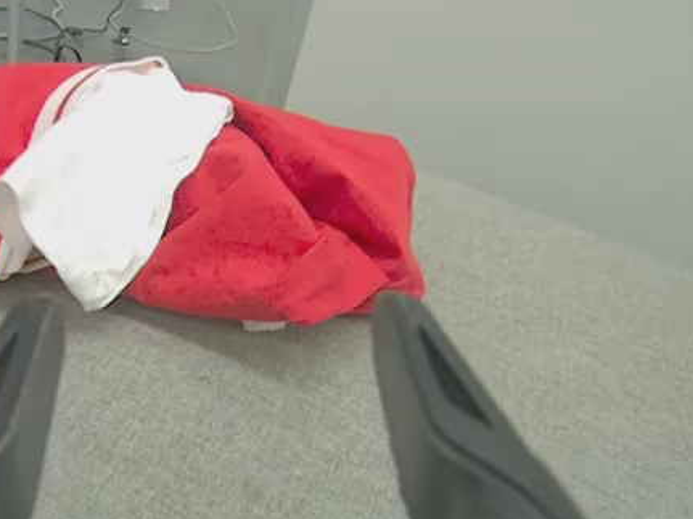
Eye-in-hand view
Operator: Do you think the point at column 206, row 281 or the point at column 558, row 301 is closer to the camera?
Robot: the point at column 206, row 281
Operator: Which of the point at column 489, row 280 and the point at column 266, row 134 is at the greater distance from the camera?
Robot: the point at column 489, row 280
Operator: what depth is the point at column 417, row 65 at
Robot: about 76.8 cm
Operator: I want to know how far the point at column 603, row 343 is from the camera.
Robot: about 39.7 cm
